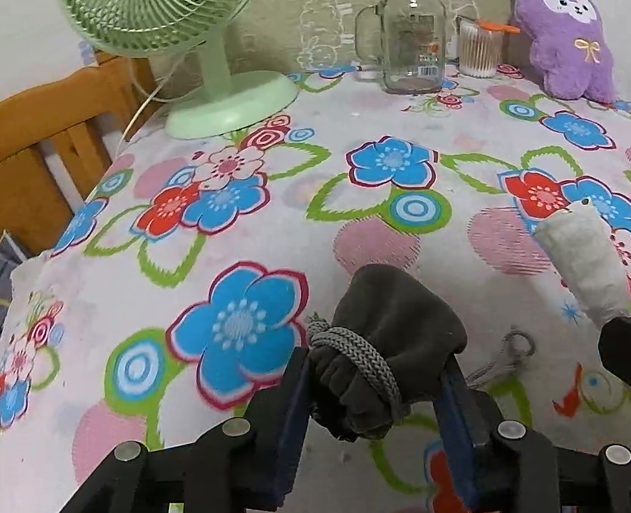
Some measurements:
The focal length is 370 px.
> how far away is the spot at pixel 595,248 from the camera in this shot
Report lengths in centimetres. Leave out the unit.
10.5
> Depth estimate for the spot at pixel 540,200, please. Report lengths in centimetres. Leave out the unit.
23.2
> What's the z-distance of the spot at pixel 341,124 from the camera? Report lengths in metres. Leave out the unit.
0.352
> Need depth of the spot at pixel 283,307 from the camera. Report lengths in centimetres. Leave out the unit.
20.5
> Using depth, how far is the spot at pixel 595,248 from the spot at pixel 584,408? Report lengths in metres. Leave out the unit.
0.083
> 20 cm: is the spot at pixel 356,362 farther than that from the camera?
no
